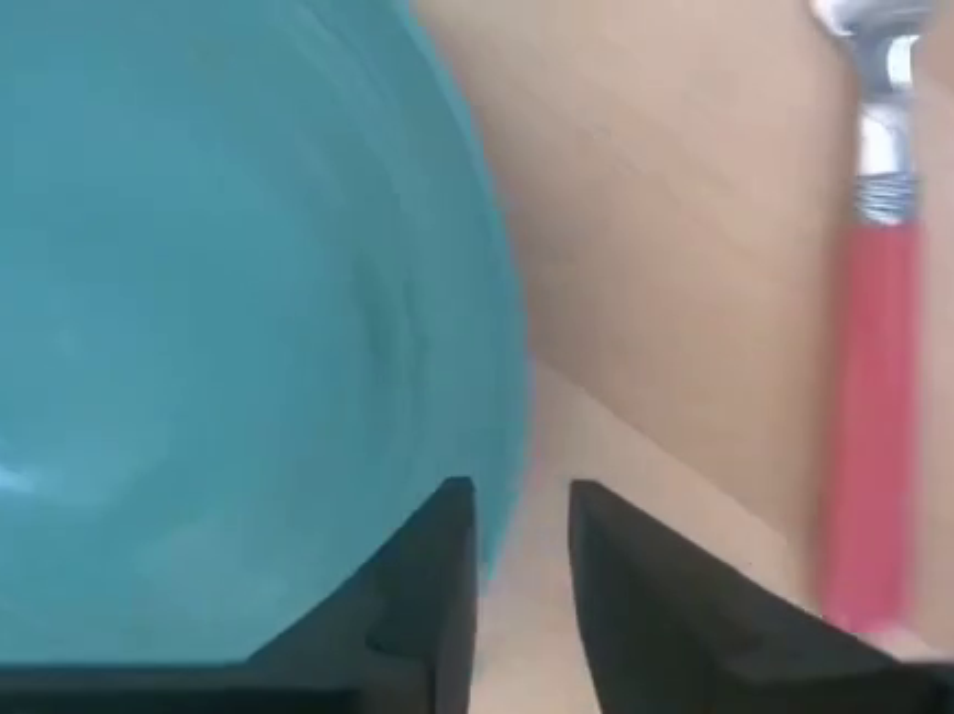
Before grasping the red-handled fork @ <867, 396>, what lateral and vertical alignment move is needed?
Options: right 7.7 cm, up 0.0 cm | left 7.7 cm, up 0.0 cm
right 7.7 cm, up 0.0 cm
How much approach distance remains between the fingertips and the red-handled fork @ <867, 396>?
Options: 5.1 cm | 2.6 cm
5.1 cm
